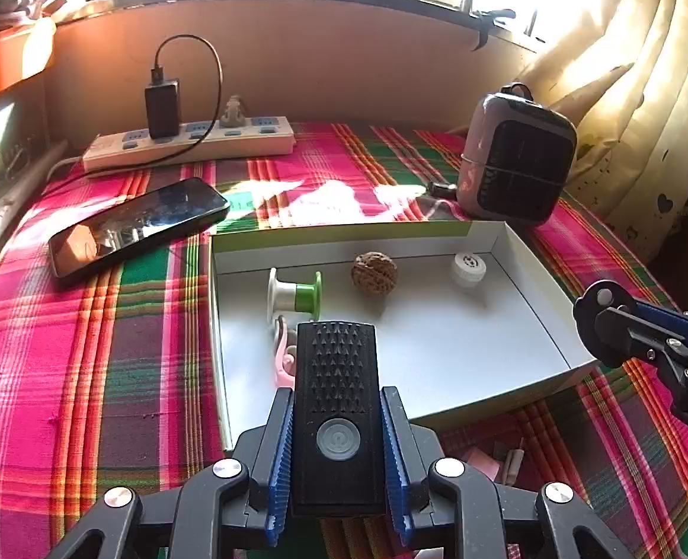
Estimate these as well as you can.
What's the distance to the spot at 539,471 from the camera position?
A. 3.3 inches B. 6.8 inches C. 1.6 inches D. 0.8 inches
B. 6.8 inches
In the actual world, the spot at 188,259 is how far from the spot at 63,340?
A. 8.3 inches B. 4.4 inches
B. 4.4 inches
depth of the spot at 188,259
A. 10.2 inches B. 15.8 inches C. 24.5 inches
A. 10.2 inches
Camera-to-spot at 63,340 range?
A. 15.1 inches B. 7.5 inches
B. 7.5 inches
